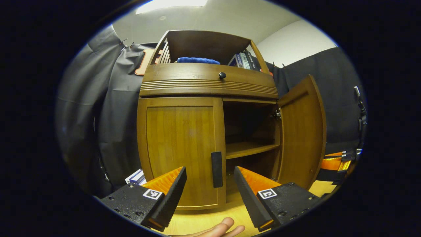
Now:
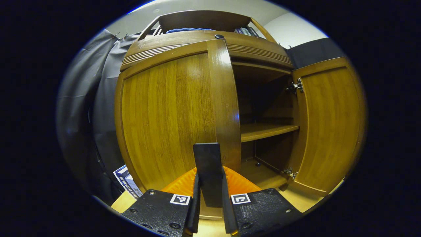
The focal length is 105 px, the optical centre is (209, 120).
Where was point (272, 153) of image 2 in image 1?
[258, 166]
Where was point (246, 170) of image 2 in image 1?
hidden
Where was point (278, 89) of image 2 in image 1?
[264, 115]
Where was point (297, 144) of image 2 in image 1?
[277, 158]
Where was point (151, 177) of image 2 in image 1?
hidden
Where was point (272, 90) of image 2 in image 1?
[259, 115]
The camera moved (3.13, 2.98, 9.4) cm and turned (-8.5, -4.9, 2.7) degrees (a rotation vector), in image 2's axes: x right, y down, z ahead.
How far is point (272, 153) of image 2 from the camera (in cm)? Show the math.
In image 1: (258, 166)
Lens distortion: too large to triangulate
Estimated depth ≈ 42.8 cm
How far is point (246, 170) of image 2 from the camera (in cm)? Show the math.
In image 1: hidden, so can't triangulate
Estimated depth ≈ 49.3 cm
